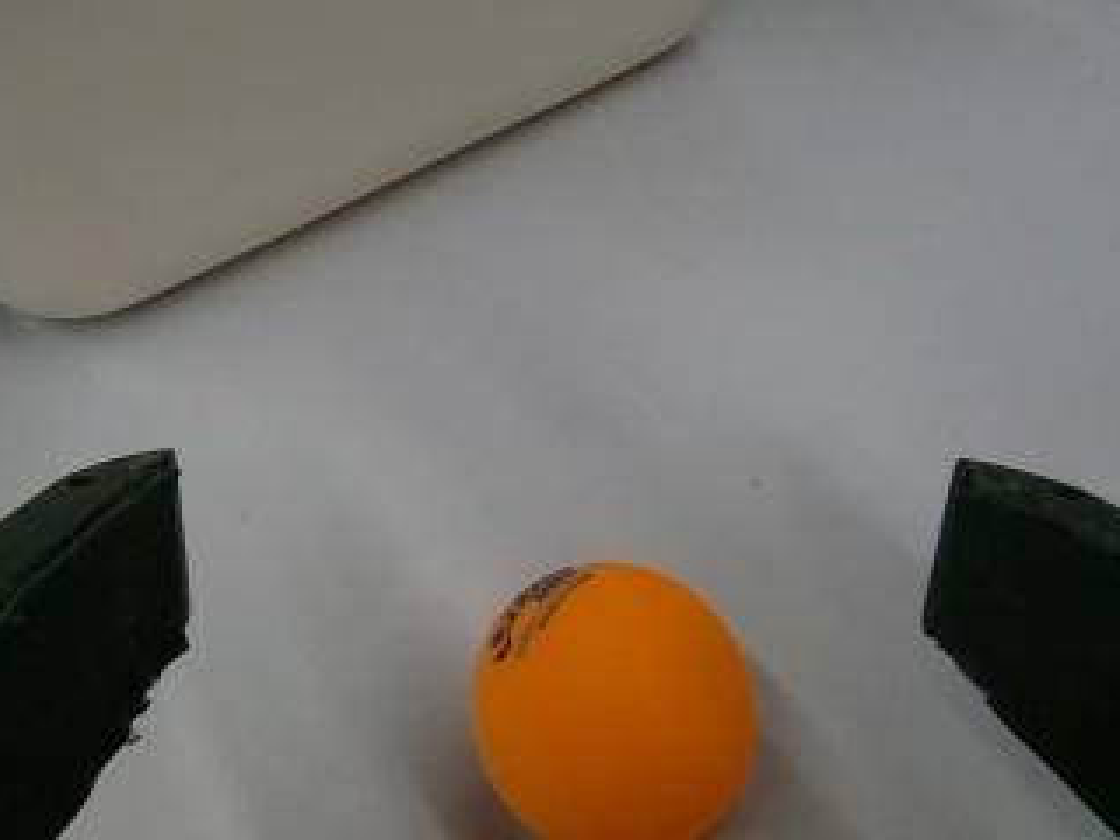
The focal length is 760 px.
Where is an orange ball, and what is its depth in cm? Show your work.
Location: (610, 708)
Endpoints: (474, 701), (750, 701)
Apparent span = 750 − 474 = 276 px
Real span ≈ 3.7 cm
Distance from the camera = focal length × real span / apparent span = 760 × 3.7 / 276 = 10.2 cm
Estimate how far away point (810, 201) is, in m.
0.205
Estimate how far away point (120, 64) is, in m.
0.151
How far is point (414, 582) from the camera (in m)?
0.147
